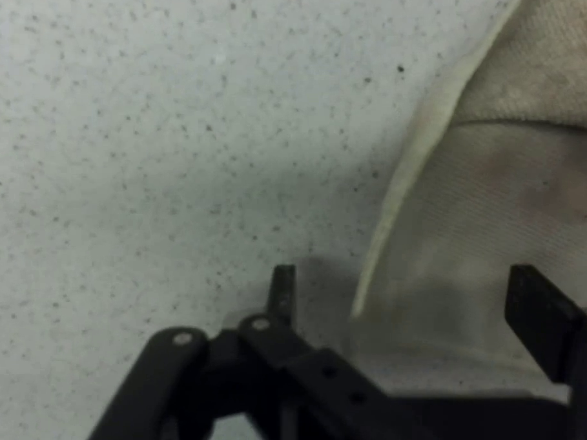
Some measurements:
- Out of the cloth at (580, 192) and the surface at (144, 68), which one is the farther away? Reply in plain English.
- My answer is the cloth at (580, 192).
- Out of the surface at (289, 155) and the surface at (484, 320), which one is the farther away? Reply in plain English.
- My answer is the surface at (484, 320).
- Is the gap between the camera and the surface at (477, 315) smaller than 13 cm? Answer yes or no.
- No
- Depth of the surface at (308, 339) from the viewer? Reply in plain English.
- Roughly 21.0 cm.
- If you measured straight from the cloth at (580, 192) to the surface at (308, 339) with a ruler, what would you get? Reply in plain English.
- Somewhere around 13.0 cm.
